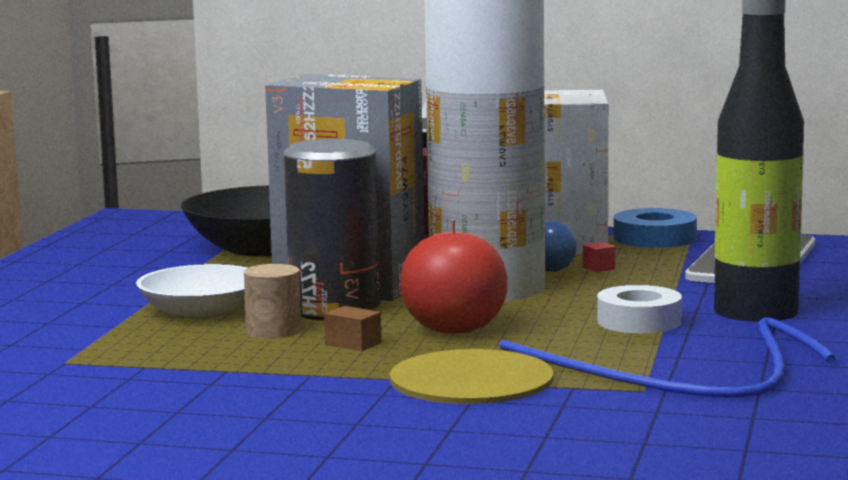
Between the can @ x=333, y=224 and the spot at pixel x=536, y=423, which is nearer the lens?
the spot at pixel x=536, y=423

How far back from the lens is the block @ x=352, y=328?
3.9 ft

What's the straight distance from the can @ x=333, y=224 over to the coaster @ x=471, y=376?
0.6 ft

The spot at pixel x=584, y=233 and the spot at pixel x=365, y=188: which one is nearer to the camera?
the spot at pixel x=365, y=188

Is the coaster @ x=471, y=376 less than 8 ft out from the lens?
yes

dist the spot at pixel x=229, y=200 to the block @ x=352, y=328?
1.2 ft

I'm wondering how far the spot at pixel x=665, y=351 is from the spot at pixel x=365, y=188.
0.8 ft

